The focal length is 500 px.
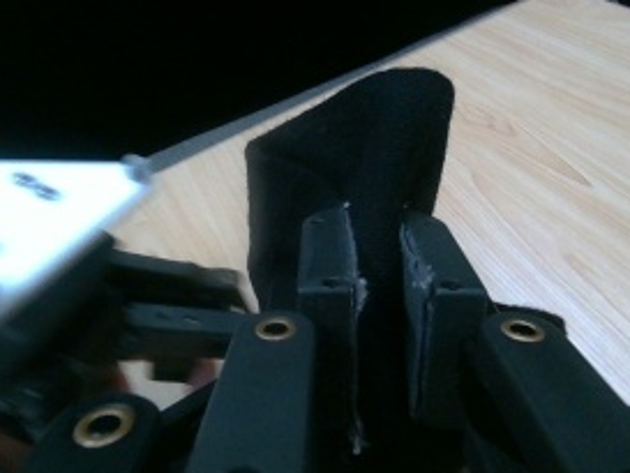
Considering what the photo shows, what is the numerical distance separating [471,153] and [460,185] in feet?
0.12

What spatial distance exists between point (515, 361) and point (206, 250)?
324 millimetres

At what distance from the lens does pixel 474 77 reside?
44.1 cm

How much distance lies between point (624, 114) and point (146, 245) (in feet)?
1.23

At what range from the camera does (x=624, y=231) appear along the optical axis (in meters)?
0.30

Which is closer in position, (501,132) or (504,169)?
(504,169)

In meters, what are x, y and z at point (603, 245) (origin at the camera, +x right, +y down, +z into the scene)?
(0.172, 0.005, 0.296)

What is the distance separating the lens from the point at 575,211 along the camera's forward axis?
317mm

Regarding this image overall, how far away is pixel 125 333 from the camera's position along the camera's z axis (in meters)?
0.17

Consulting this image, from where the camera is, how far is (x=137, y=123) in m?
0.70

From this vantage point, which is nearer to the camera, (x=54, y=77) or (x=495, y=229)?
(x=495, y=229)

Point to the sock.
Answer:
(375, 128)

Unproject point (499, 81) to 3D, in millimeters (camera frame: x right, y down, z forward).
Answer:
(159, -133, 427)

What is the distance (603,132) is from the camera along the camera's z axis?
35.8 cm

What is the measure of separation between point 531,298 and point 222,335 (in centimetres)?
18.7

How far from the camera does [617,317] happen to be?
265 millimetres

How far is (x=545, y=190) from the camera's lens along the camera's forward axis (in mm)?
335

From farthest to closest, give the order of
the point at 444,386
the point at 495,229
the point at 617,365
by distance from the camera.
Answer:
the point at 495,229 > the point at 617,365 > the point at 444,386
